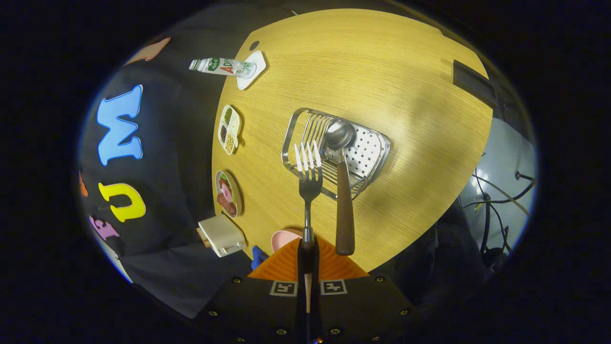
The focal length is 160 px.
Q1. I'd like the distance from the camera to point [216, 230].
A1. 20.8 inches.

Q2. Camera distance of point [251, 90]?
A2. 14.4 inches.

Q3. Camera distance of point [283, 273]?
A3. 3.2 inches.

Q4. Which one is closer to the lens, point [430, 180] or point [189, 140], in this image?
A4. Point [430, 180].

Q5. How far away from the viewer does point [276, 186] sit?
A5. 13.9 inches.

